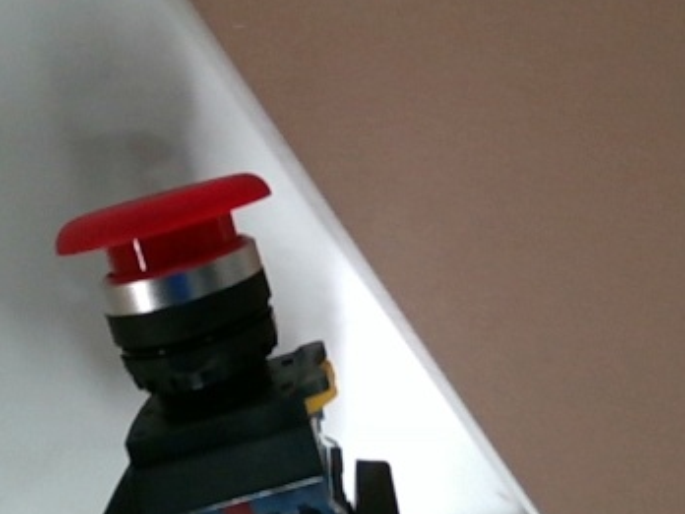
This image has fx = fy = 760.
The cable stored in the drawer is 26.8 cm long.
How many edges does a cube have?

Twelve edges

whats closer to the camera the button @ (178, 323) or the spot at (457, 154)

the button @ (178, 323)

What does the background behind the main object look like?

It is a plain white surface with a slanted edge, next to a plain brown area.

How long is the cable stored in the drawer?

The cable in the drawer is 26.8 cm long.

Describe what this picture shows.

A red mushroom-head push button with a silver collar and a black body is seen from the side against a white surface, with a plain brown area to the right.

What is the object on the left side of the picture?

It is a push-button switch with a wide mushroom-shaped cap.

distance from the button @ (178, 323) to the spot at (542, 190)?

26 cm

